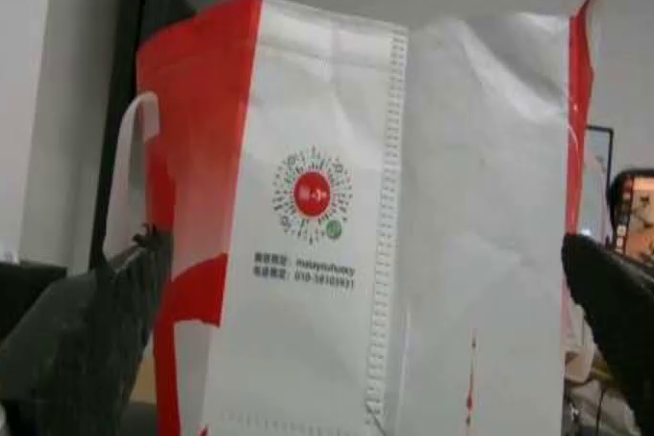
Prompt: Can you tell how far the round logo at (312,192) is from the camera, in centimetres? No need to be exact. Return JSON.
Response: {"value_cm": 28}

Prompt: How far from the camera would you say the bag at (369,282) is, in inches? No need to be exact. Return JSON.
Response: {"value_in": 11}

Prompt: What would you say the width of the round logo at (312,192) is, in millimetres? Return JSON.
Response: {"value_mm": 46}

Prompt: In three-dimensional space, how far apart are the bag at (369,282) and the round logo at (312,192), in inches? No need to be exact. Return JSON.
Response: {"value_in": 2}

